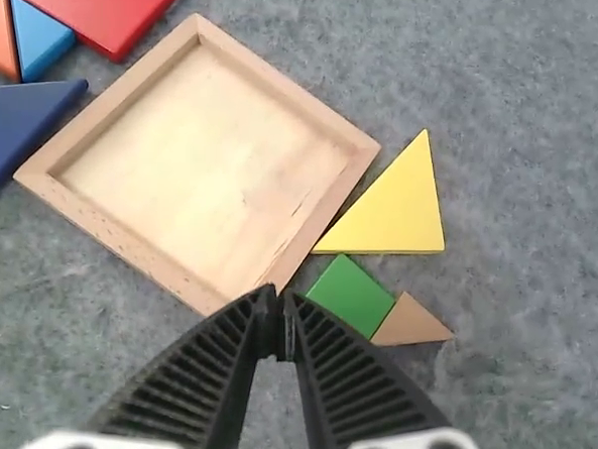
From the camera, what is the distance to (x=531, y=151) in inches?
10.56

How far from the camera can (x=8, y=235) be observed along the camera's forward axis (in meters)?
0.196

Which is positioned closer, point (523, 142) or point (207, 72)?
point (207, 72)

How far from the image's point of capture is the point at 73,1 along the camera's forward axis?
22.6 centimetres

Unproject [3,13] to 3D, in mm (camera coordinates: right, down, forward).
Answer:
(-139, -99, 216)

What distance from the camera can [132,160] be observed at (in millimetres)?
214

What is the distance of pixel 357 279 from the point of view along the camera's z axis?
0.212 meters

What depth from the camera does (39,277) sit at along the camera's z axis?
19.3 centimetres

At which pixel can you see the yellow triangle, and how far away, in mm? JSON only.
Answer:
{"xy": [392, 213], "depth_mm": 229}

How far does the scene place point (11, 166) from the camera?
0.655 feet

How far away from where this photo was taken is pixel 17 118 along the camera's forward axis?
0.203 m

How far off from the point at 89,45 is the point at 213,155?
82 mm

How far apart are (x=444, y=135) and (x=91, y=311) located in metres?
0.202

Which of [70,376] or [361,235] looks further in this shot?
[361,235]

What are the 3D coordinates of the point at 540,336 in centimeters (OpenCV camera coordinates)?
(12.3, 5.7, 23.0)

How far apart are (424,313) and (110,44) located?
19.7 centimetres

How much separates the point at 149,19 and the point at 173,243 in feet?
0.384

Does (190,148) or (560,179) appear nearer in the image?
(190,148)
